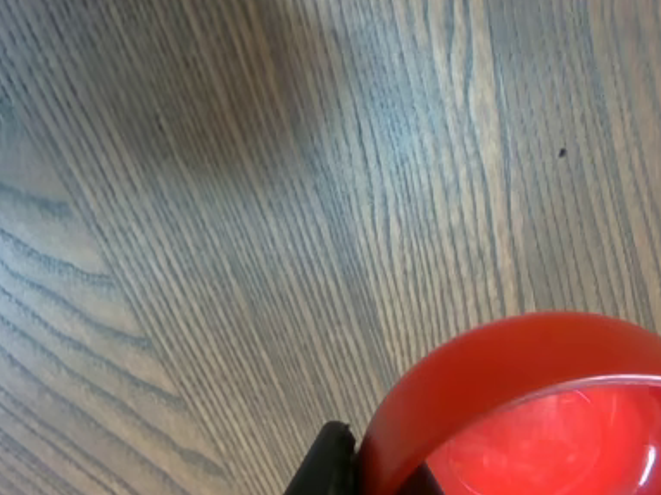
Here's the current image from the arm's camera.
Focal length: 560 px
- range to the spot at pixel (551, 288) (millimetres): 260
- range to the spot at pixel (473, 45) (millimetres): 207
- range to the spot at pixel (568, 204) (millimetres): 243
- range to the spot at pixel (515, 371) (millimetres): 71
- range to the spot at pixel (207, 342) (millimetres): 237
